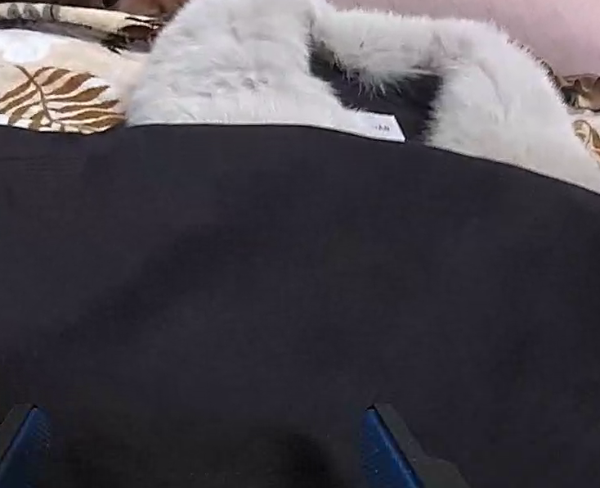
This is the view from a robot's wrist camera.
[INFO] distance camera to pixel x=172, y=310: 16.2 cm
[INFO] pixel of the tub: Not in view
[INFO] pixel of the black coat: x=290, y=303
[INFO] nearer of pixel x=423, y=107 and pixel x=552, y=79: Pixel x=423, y=107
